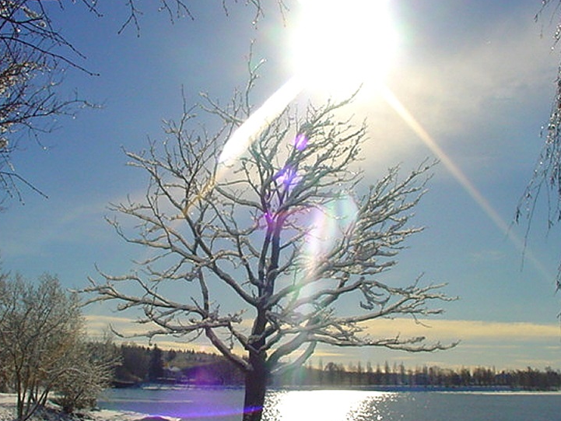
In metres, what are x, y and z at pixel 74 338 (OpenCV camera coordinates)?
(-10.61, 6.60, 32.66)

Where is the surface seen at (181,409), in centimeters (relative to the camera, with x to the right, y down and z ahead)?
(-928, 1871, 5959)

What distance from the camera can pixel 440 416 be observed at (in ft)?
212

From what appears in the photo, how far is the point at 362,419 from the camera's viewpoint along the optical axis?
220 feet

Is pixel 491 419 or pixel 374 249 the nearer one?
pixel 374 249

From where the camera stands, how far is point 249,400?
15537 mm

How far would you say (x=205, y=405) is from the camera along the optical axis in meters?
78.7

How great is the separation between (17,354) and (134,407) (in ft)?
104

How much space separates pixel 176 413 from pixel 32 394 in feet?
72.9

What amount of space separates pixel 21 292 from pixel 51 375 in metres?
6.14

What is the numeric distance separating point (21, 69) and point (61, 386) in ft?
112

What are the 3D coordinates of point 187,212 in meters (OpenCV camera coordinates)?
(-2.30, 0.06, 15.98)

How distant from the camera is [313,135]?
16.8 metres

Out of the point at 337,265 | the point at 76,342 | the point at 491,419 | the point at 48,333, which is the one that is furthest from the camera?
the point at 491,419

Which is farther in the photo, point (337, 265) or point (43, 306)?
point (43, 306)

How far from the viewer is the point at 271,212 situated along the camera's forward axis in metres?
16.4

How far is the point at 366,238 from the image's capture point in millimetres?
16259

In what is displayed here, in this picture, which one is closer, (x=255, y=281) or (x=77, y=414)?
(x=255, y=281)

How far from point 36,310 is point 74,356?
5.44 meters

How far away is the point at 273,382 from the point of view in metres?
18.8

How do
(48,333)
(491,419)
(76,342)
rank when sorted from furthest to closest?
(491,419) > (76,342) > (48,333)

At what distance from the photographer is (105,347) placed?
4796cm

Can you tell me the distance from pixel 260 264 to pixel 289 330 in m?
1.91
